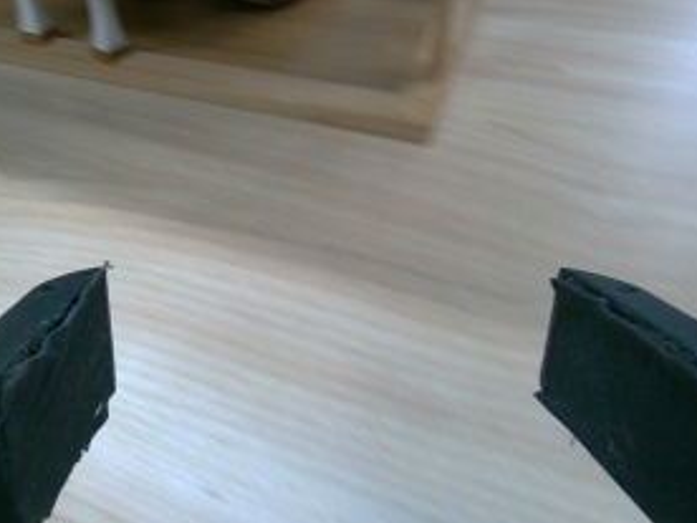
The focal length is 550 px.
1. I need to know: is the surface at (433, 120) nearer the camera than the surface at (304, 334) is? Answer yes or no.
no
2. Which one is closer up, the surface at (614, 49) or the surface at (536, 362)?
the surface at (536, 362)
3. I'd like to know the distance between the surface at (536, 362) and the surface at (597, 473).
0.034 meters
4. So how far is the surface at (642, 46) from the surface at (433, 120)?
0.139 meters
5. Taking depth into account, what's the distance between the surface at (304, 334) and the surface at (554, 476)?
0.079 meters
6. Does the surface at (597, 473) lie beyond 0.31 meters of the camera? Answer yes or no.
no
